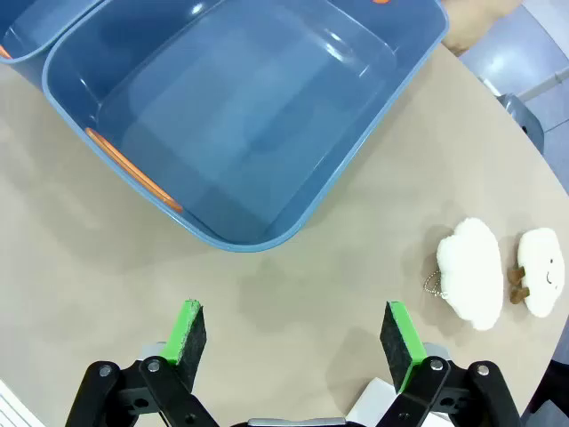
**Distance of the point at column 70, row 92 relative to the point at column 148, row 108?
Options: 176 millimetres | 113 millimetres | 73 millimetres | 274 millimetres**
73 millimetres

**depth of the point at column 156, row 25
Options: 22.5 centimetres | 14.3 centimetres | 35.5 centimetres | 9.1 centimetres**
22.5 centimetres

